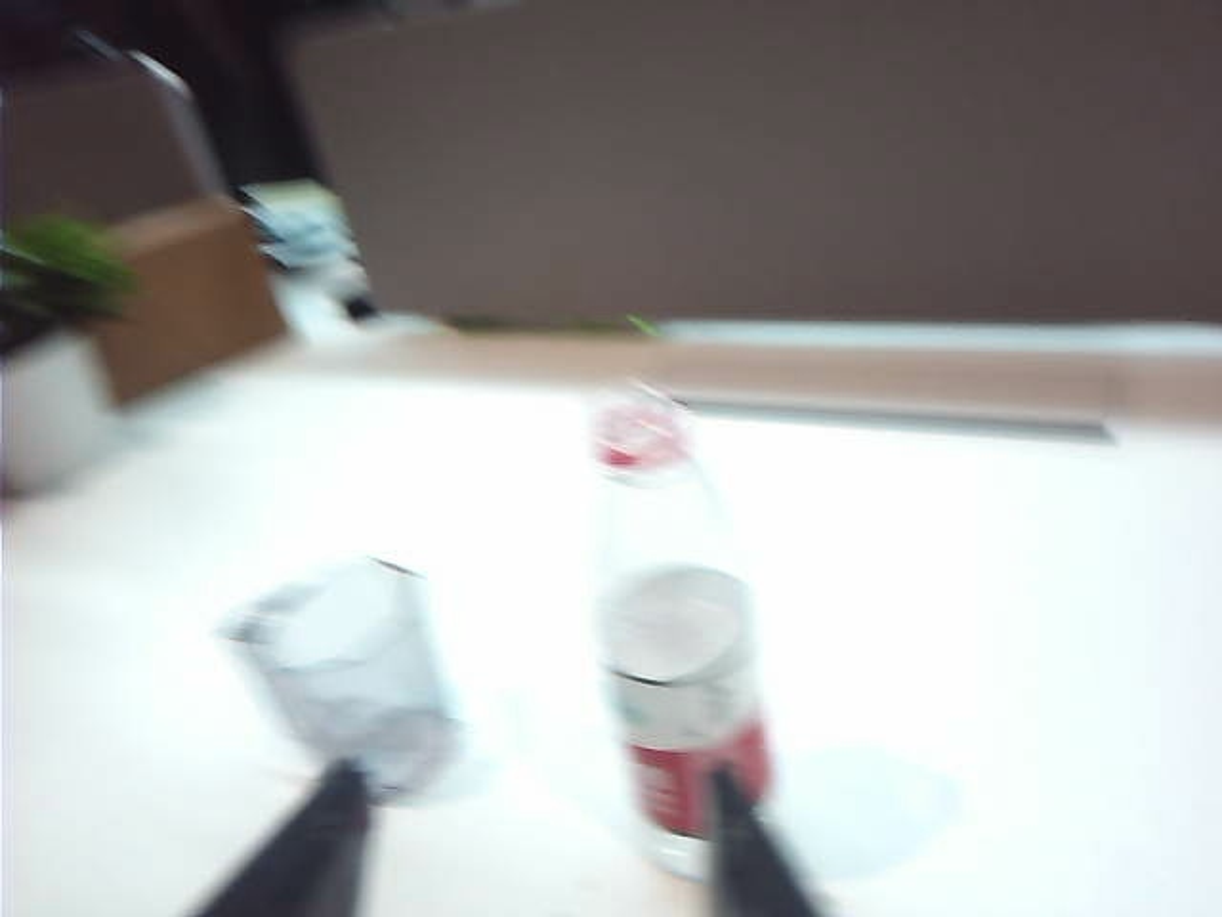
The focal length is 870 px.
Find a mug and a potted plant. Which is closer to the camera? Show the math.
Mug: at (354, 669), depth ≈ 39.7 cm
Potted plant: at (58, 365), depth ≈ 84.2 cm
Comparison: 39.7 < 84.2
Closer: mug
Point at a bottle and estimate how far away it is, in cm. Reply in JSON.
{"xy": [671, 650], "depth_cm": 30.4}
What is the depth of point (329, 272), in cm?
135.1
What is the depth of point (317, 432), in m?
0.861
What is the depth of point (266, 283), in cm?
108.4
